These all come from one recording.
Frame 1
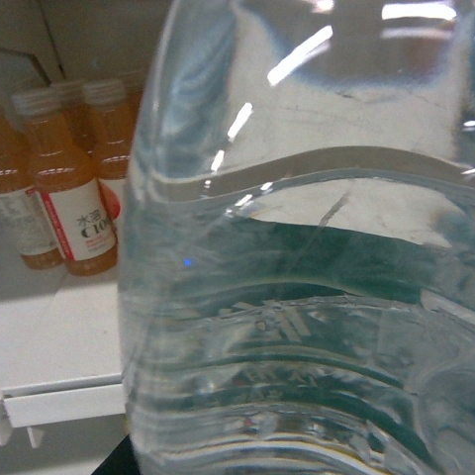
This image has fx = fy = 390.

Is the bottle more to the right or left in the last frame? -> Left
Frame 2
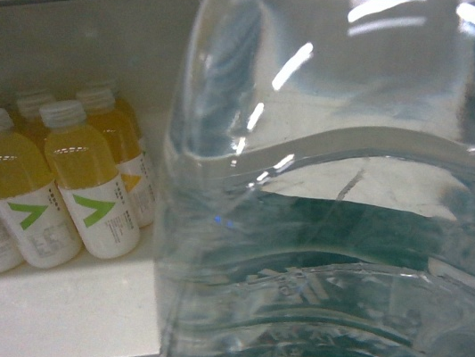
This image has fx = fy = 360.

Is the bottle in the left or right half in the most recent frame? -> Left
